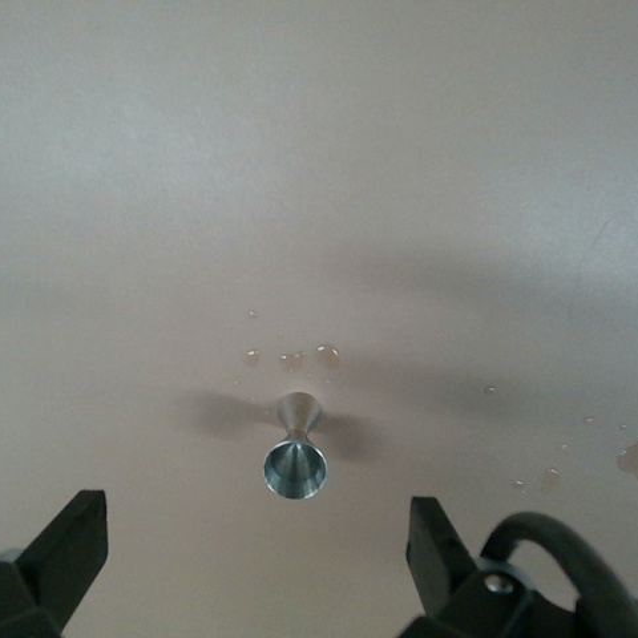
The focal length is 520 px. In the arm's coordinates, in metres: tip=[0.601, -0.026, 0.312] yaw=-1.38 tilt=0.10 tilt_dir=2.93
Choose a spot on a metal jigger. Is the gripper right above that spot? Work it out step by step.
Metal jigger: pixel (295, 464)
Spot straight below the gripper: (292, 328)
Gap right in the image: about 0.004 m
Gap up in the image: about -0.085 m
Image right, in the arm's axes = (cos(yaw), sin(yaw)) = (cos(-1.38), sin(-1.38)) = (0.190, -0.982)
Image up, in the arm's axes = (-sin(yaw), cos(yaw)) = (0.982, 0.190)
Move = gap right * image right + gap up * image up = 0.004 * (0.190, -0.982) + (-0.085) * (0.982, 0.190) = (-0.083, -0.020) m
Target = tip + move = (0.601, -0.026) + (-0.083, -0.020) = (0.518, -0.046) m
Length of the move = sqrt((-0.083)^2 + (-0.020)^2) = 0.085 m
Lined up (within 0.02 m)? 0.085 >= 0.02, so no
